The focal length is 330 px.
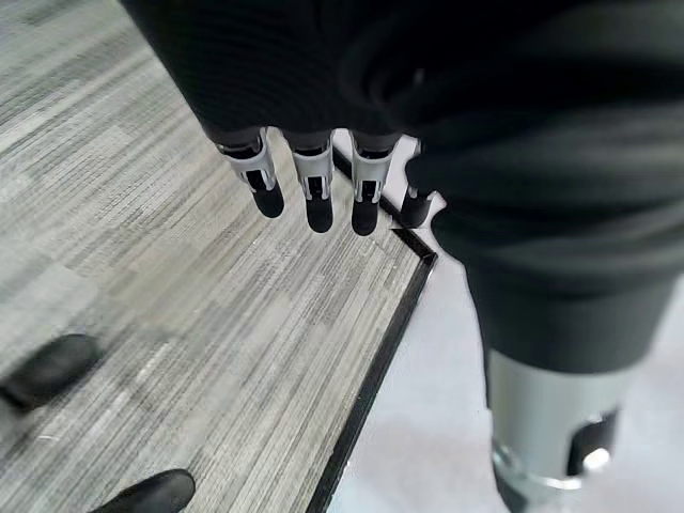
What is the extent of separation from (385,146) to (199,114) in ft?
0.214

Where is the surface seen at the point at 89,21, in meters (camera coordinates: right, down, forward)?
(-0.496, -0.487, 0.632)

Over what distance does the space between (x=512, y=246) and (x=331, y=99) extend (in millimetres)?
48

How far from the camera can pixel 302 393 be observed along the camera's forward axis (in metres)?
0.652

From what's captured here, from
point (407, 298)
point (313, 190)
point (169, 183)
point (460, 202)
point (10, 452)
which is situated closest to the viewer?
point (460, 202)

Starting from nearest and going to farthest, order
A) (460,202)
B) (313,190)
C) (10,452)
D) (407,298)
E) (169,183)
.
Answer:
(460,202), (313,190), (10,452), (169,183), (407,298)

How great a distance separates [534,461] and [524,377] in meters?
0.029

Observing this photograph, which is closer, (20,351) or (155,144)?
(20,351)

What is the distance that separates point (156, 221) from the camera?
1.949ft

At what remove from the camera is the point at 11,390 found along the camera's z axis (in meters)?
0.447

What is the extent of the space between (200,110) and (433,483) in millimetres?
540

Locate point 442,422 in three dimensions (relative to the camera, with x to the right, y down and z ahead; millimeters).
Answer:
(147, 229, 528)

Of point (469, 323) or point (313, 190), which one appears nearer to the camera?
point (313, 190)

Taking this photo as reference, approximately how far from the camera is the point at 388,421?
0.619 metres

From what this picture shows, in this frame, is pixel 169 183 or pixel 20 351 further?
pixel 169 183

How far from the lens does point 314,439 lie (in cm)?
64.4

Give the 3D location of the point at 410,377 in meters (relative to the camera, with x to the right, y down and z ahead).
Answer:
(0.118, 0.195, 0.647)

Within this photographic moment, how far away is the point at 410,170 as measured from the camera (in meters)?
0.071

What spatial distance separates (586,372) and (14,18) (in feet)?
3.058

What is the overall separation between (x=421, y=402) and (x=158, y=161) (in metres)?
0.648

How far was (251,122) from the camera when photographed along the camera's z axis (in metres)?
0.084

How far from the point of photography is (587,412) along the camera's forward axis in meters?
0.078

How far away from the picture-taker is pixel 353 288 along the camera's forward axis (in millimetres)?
773
